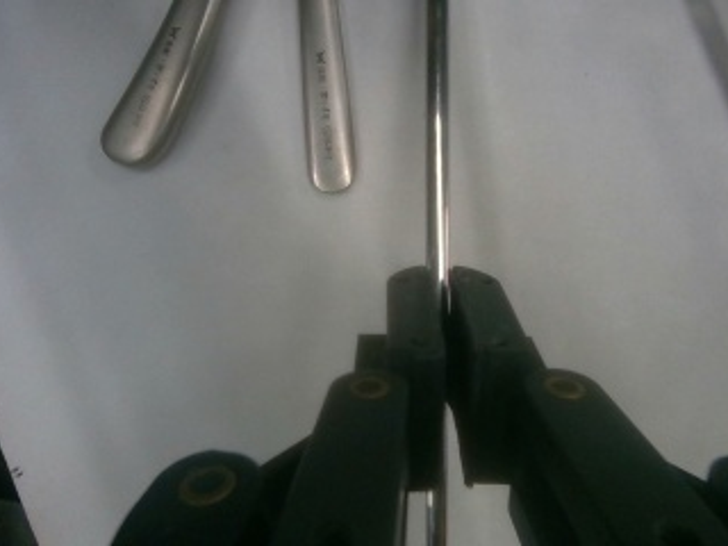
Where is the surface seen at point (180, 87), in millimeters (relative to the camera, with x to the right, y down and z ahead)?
(-50, -51, 139)

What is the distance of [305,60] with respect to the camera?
0.139 metres

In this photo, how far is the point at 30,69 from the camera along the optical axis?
14.6cm

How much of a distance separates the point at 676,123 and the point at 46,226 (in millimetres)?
181

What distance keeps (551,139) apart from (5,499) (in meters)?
0.242

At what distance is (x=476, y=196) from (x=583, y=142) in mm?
34

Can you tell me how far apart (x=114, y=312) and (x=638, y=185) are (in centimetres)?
15.1

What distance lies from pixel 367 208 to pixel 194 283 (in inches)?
2.08

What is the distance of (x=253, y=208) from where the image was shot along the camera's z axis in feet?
0.463

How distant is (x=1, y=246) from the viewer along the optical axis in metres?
0.146

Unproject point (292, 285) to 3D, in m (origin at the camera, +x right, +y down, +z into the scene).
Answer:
(-0.020, 0.004, 0.140)

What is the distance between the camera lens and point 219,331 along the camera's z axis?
141mm

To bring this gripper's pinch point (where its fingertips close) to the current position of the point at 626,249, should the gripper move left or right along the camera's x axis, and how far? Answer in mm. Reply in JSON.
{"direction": "right", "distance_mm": 58}

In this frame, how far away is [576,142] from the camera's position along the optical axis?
136mm

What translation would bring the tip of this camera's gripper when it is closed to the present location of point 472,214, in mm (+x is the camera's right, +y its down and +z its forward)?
(14, -23, 26)

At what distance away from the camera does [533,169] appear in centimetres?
13.6

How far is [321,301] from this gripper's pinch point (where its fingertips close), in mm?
39

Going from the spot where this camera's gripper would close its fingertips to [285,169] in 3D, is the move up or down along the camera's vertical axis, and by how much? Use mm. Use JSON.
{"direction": "up", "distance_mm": 36}

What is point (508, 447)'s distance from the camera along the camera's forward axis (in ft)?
0.226

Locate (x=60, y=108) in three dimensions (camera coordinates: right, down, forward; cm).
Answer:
(-8.6, -4.7, 14.5)

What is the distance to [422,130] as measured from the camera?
0.455 ft

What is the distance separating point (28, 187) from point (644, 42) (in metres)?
0.180
